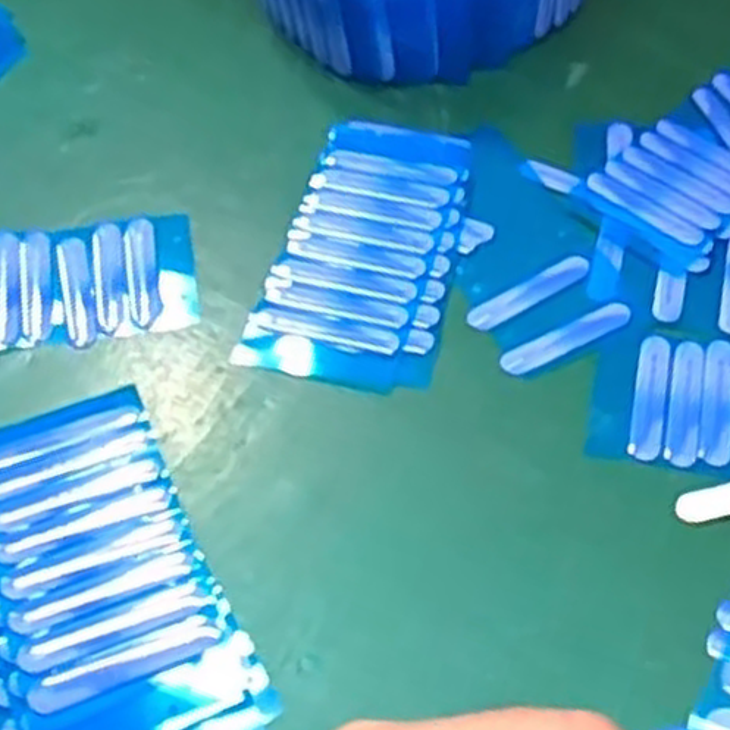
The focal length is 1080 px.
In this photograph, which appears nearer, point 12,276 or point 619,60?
point 12,276

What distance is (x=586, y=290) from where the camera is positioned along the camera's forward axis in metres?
0.384

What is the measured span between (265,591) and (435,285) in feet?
0.425

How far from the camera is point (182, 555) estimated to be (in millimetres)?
324

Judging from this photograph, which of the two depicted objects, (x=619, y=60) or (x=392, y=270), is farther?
(x=619, y=60)

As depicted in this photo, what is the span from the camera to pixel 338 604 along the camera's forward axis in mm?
316

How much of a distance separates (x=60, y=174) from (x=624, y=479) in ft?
0.838

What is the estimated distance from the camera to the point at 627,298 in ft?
1.248

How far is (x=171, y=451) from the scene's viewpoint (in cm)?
35.1

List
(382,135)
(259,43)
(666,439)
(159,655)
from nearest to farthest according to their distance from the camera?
(159,655) → (666,439) → (382,135) → (259,43)

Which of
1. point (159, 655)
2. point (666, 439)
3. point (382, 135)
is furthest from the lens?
point (382, 135)

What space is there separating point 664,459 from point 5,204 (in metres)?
0.268

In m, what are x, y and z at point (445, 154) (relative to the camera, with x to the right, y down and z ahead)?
(0.032, -0.083, 0.427)

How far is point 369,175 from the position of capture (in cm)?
42.1

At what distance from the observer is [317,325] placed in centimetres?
37.7

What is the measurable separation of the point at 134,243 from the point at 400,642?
0.186m

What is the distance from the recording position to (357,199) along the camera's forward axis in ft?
1.354

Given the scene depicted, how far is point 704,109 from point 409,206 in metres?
0.136

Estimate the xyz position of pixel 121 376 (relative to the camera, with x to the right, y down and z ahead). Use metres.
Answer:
(-0.082, 0.004, 0.371)

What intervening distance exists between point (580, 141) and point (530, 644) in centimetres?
21.4

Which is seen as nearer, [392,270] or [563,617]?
[563,617]

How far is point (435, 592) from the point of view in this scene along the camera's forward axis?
12.48 inches

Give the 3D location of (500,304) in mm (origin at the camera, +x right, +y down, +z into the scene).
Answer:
(48, -21, 380)
